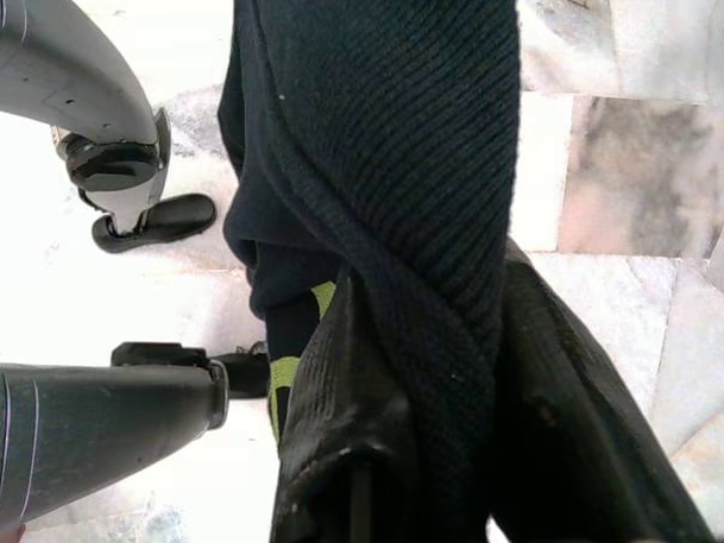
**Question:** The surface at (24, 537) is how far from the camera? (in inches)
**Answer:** 27 in

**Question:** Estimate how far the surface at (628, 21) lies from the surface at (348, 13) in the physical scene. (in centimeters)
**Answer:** 110 cm

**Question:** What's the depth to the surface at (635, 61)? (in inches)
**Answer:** 36 in

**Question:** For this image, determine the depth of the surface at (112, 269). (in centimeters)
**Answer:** 74 cm

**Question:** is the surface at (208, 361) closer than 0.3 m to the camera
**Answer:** no

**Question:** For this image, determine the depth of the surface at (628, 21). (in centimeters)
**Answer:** 92 cm

